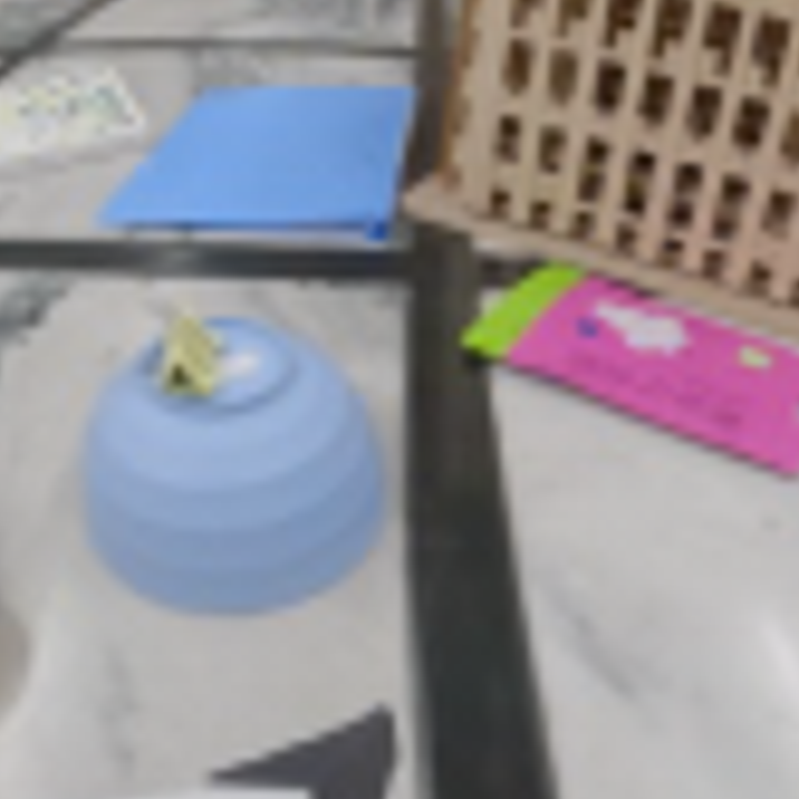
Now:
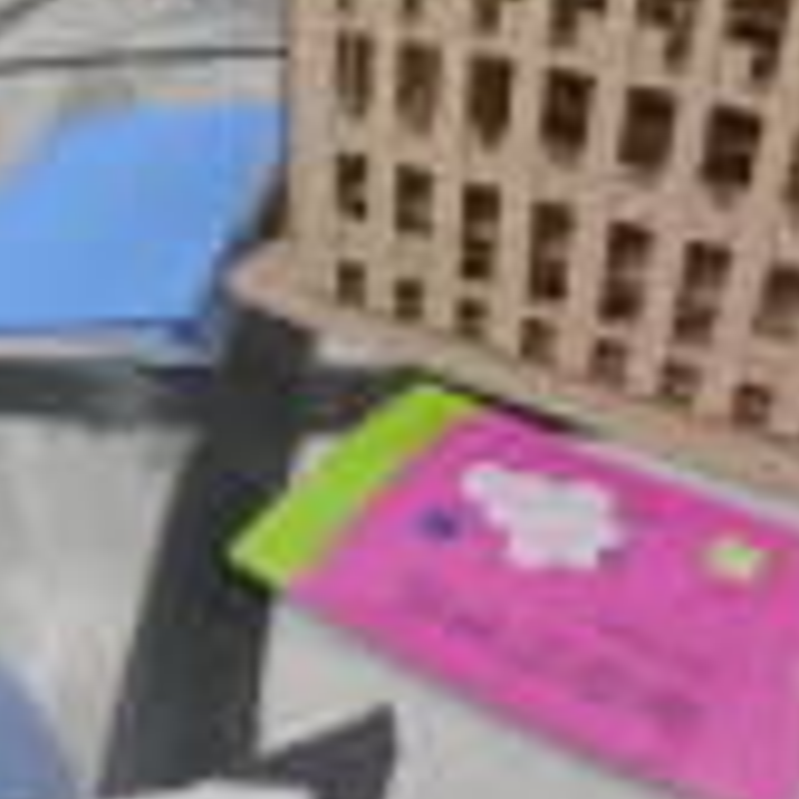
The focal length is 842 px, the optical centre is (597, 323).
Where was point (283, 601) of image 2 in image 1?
[500, 366]
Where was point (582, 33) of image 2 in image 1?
[668, 52]
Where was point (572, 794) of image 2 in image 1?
[680, 455]
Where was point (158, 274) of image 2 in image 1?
[352, 192]
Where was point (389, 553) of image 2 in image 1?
[559, 341]
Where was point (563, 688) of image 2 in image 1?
[669, 403]
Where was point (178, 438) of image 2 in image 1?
[396, 289]
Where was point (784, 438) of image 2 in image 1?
[778, 300]
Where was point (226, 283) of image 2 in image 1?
[403, 202]
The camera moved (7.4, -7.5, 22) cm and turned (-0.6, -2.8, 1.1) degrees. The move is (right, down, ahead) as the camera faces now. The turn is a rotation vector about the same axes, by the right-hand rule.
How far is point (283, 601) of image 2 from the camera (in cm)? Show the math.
Match in image 1: (500, 366)
Lens distortion: too large to triangulate
Depth ≈ 26.6 cm
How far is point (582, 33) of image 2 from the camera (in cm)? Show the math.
Match in image 1: (668, 52)
Lens distortion: too large to triangulate
Depth ≈ 30.6 cm
